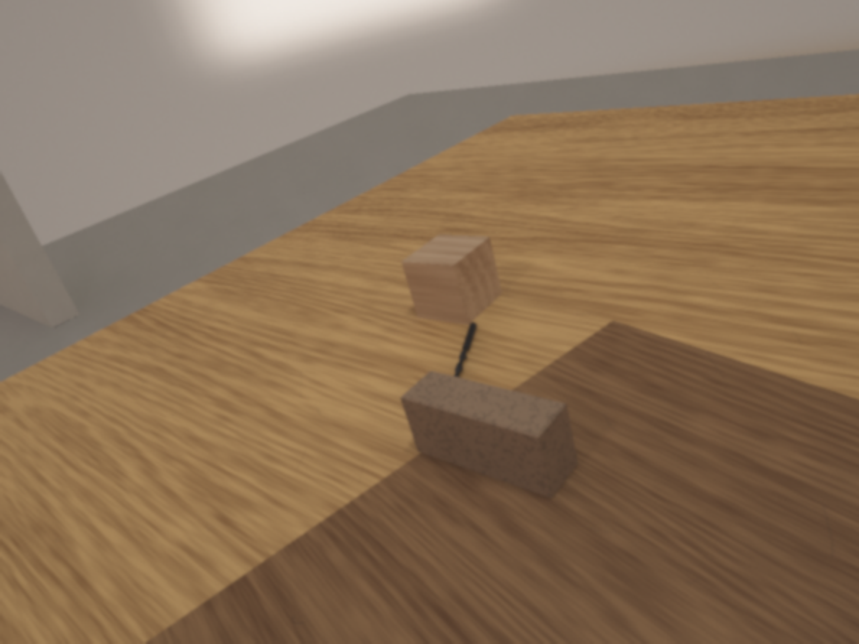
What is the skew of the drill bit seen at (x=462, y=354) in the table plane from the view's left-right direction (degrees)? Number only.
77

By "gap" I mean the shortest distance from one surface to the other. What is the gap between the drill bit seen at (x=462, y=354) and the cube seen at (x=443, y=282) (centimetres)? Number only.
0.5

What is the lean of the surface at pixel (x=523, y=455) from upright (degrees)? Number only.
0

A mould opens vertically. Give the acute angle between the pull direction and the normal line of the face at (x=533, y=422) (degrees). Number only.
0

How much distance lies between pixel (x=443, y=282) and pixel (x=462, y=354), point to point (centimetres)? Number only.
4.7

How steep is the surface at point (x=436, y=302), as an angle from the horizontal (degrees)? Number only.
90

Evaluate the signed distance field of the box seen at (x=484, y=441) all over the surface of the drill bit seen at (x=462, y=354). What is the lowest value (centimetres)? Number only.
3.0

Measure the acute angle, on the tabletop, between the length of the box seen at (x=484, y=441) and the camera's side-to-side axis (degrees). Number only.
40

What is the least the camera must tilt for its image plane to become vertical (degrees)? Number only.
27

